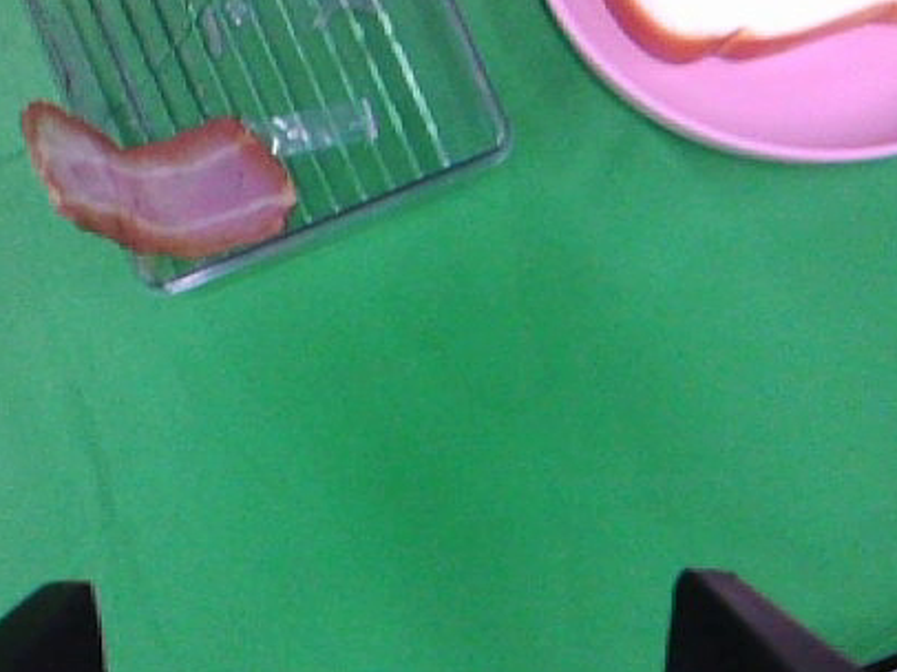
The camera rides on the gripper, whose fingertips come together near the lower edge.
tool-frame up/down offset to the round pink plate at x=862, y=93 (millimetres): up 23
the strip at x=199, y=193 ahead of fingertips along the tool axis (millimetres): 296
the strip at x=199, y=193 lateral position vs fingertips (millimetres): left 62
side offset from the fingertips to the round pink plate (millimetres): right 181
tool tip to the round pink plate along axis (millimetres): 308
